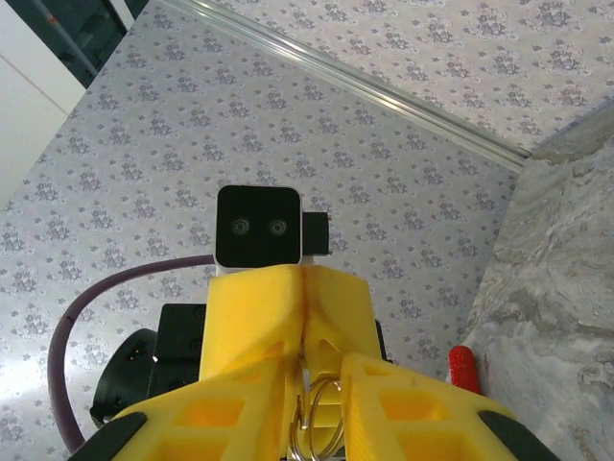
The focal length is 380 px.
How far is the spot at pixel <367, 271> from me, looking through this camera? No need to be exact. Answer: Around 31 in
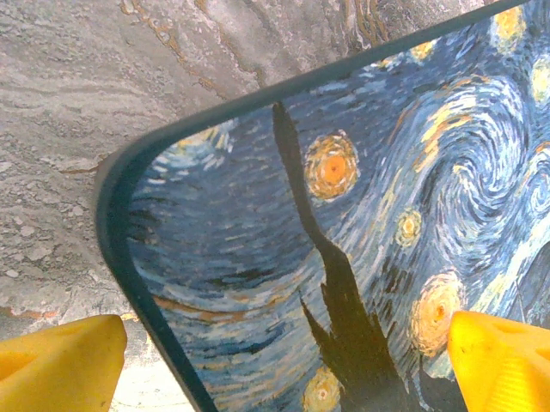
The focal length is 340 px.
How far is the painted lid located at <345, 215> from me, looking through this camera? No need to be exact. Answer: Around 3 in
